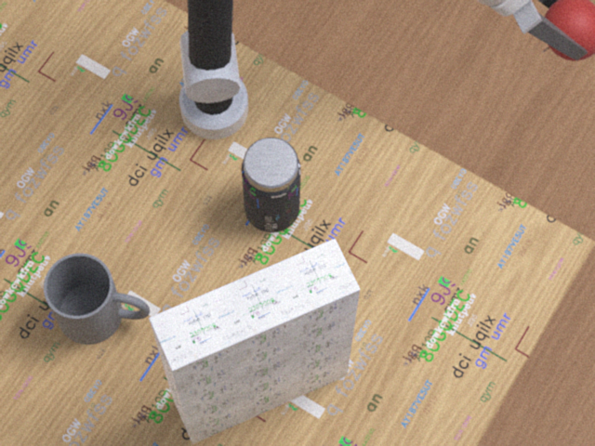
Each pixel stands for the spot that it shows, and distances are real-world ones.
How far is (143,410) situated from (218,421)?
0.332ft

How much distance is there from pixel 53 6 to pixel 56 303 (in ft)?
1.276

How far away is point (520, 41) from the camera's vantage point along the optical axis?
2.510 m

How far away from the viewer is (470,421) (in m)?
1.584

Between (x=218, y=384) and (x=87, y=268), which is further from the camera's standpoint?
(x=87, y=268)

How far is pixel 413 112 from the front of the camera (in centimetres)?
246.1

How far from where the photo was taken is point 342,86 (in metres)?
2.477

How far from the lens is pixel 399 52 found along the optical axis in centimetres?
250.1

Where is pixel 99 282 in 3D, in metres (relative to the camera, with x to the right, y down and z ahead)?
(-0.222, 0.067, 1.625)

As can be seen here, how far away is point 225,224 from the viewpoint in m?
1.664

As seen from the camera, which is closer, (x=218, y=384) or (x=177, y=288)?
(x=218, y=384)

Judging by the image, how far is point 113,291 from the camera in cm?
154.5

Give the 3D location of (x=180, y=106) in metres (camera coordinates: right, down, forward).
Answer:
(-0.135, -0.135, 1.682)

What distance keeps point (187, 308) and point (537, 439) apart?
3.593 ft

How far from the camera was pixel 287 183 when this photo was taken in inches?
60.64

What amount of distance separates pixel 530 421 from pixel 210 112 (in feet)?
2.879

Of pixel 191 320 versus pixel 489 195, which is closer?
pixel 191 320
